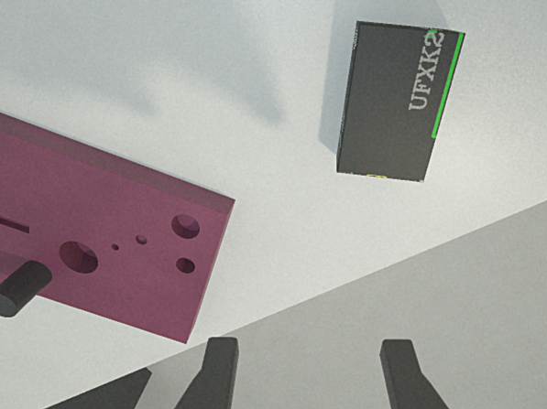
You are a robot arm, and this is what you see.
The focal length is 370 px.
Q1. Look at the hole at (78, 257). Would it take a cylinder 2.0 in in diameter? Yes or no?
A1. No

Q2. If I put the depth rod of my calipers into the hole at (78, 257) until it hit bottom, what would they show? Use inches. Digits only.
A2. 0.7

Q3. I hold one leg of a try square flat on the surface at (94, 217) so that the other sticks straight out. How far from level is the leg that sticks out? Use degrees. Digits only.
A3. 90

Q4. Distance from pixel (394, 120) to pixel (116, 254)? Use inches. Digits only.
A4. 7.4

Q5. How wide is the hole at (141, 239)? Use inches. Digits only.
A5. 0.3

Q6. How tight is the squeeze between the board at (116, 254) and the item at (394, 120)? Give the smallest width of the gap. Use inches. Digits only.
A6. 2.7

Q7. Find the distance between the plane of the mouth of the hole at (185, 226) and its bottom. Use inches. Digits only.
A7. 0.4

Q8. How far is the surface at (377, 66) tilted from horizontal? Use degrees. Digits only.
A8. 0

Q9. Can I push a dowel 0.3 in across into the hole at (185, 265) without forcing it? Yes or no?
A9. Yes

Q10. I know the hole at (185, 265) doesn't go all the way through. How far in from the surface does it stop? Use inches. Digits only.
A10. 0.5

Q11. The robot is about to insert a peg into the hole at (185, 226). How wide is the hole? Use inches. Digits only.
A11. 0.7

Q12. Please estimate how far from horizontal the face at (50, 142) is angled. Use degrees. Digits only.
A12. 90

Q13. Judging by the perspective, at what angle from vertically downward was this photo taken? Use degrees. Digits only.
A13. 29

